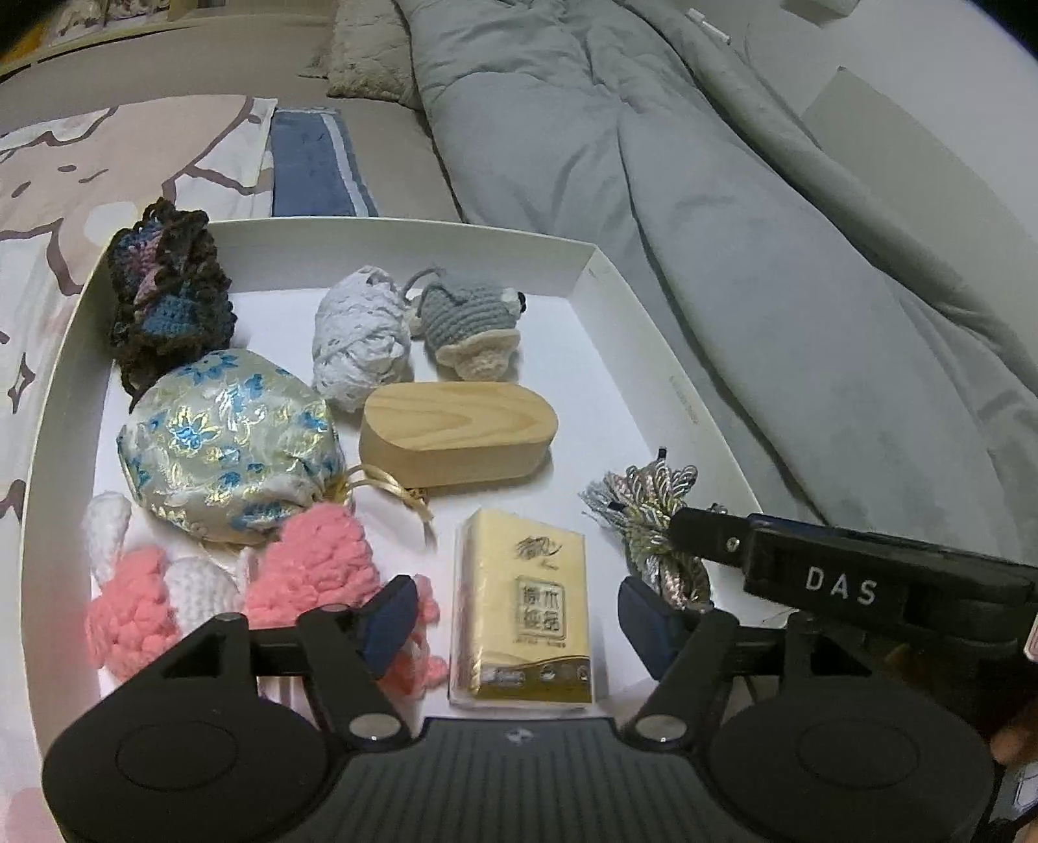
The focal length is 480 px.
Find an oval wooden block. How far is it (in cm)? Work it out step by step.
Position in the image: (430, 434)
Edge pixels: (360, 435), (554, 435)
Size in the image = 554 - 360 = 194 px
True size ≈ 8.7 cm
Depth = focal length · true size / size in the image = 480 · 8.7 / 194 = 21.5 cm
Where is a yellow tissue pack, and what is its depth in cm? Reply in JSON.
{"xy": [520, 651], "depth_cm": 16.9}
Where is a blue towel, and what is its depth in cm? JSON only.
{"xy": [318, 179], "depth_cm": 32.1}
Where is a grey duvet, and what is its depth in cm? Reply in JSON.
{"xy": [867, 396], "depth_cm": 22.1}
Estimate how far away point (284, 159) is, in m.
0.314
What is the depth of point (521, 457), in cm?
22.1
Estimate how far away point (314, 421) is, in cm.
17.7
